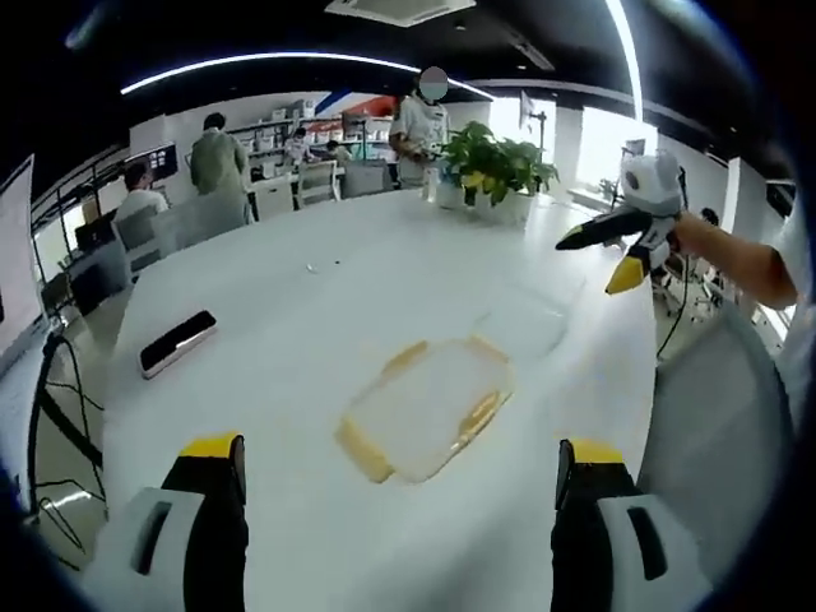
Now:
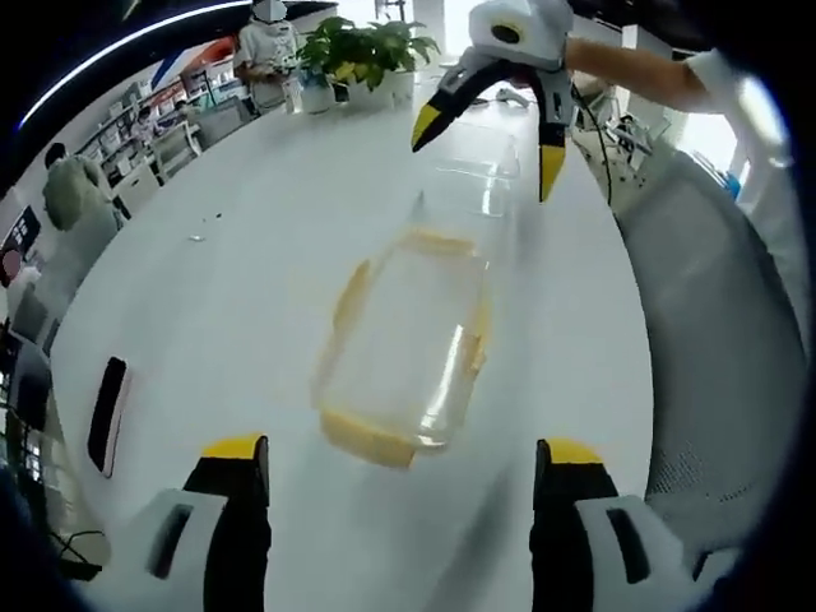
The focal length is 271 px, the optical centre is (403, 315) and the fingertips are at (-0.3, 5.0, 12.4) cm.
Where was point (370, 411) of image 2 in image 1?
[375, 435]
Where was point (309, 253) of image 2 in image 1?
[390, 320]
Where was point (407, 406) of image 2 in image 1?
[403, 444]
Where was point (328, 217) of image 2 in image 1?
[417, 301]
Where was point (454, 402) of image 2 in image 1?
[438, 456]
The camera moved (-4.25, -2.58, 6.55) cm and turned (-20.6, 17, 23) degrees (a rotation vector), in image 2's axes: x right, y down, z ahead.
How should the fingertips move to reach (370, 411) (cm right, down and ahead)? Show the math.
Same point in image 1: (375, 435)
Lens distortion: too large to triangulate
Depth by eye ~ 17.4 cm
Right of the camera ~ -2.2 cm
Down from the camera ~ 6.5 cm
Offset = (right, down, depth) - fingertips = (-2.2, 6.5, 17.4) - (-0.3, 5.0, 12.4) = (-1.9, 1.5, 5.0) cm
Would the fingertips close on that exact spot? no
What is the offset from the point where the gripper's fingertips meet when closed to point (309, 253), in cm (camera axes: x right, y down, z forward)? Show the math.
Same point in image 1: (390, 320)
Lens distortion: too large to triangulate
Depth by eye ~ 26.4 cm
Right of the camera ~ -9.8 cm
Down from the camera ~ -6.5 cm
Offset = (right, down, depth) - fingertips = (-9.8, -6.5, 26.4) - (-0.3, 5.0, 12.4) = (-9.5, -11.5, 14.0) cm
Would the fingertips close on that exact spot? no
